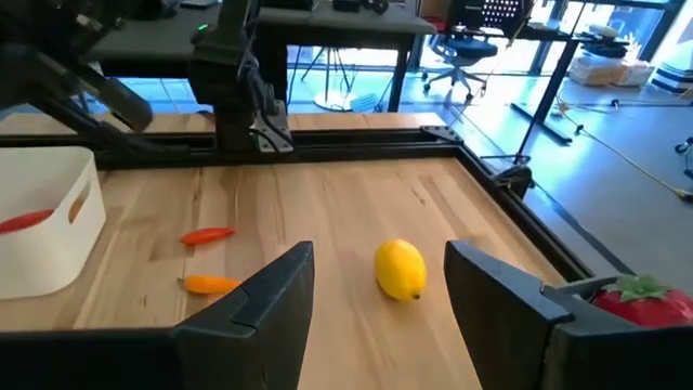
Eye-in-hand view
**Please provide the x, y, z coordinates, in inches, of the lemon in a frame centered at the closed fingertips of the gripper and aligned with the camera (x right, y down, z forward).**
(1.4, 2.0, 9.1)

